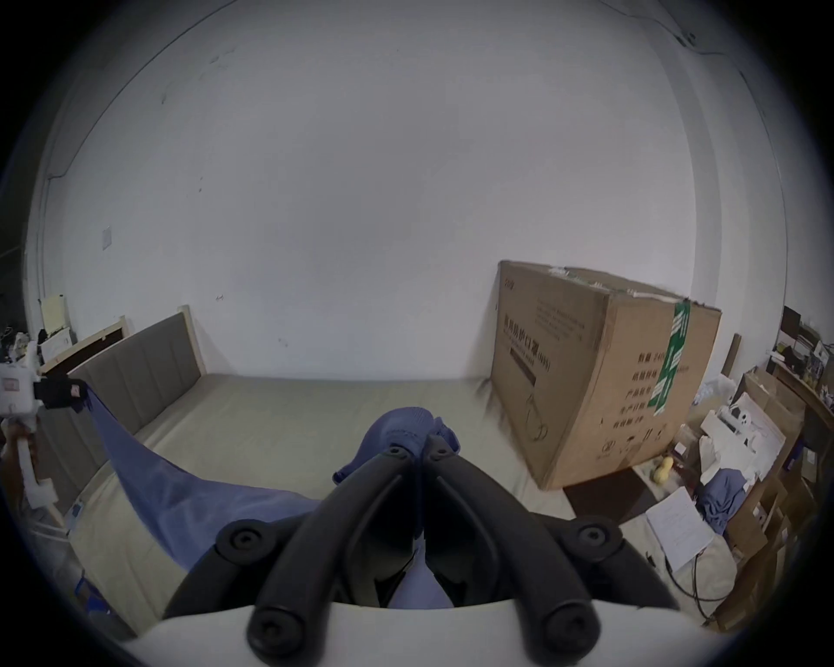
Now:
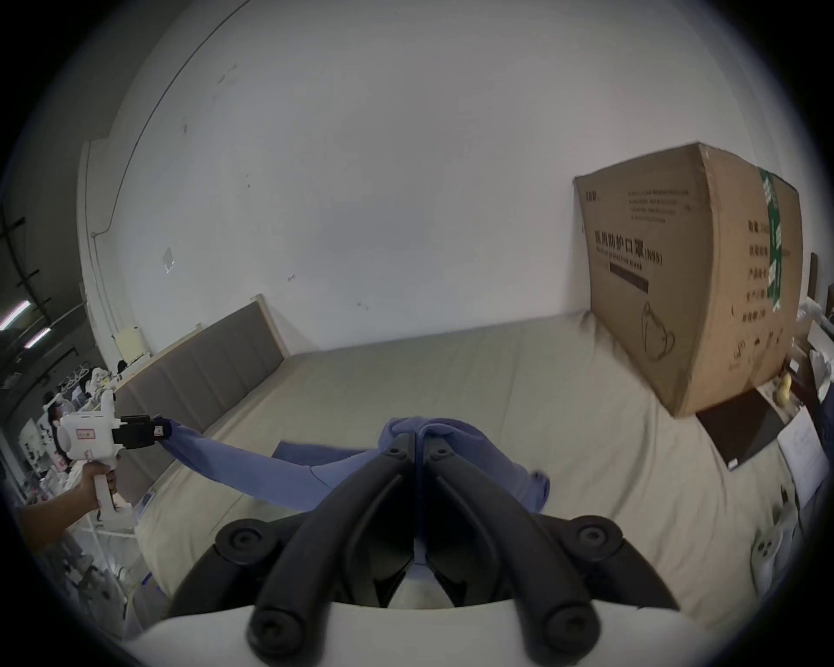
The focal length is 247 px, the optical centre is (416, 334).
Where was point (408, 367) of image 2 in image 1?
[317, 412]
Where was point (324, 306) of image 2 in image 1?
[246, 333]
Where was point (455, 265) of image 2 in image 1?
[373, 321]
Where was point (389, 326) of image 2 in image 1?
[305, 364]
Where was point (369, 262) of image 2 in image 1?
[296, 302]
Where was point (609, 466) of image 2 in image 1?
hidden
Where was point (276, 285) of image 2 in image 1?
[204, 300]
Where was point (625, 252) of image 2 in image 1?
[524, 345]
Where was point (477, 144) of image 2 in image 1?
[419, 214]
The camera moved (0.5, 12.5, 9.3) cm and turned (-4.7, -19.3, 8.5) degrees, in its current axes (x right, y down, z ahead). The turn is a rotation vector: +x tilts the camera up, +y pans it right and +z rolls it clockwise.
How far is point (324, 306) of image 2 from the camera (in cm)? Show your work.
Match in image 1: (246, 333)
Lens distortion: too large to triangulate
Depth ≈ 110.3 cm
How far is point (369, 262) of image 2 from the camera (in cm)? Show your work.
Match in image 1: (296, 302)
Lens distortion: too large to triangulate
Depth ≈ 95.7 cm
